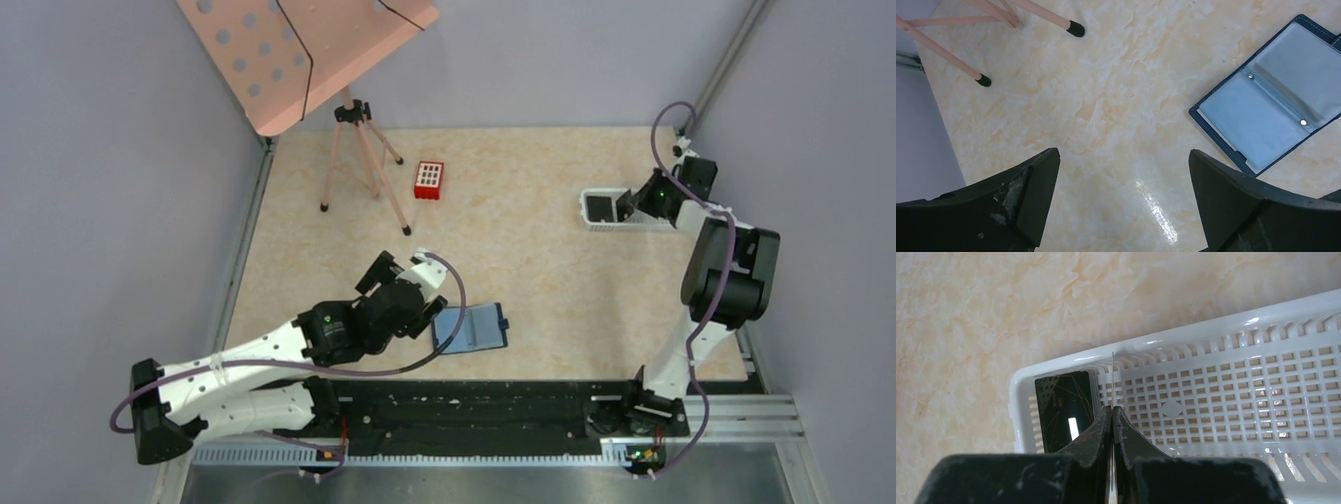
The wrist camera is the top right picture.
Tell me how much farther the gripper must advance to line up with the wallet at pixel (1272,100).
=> 9.4 centimeters
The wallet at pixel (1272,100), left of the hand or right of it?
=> right
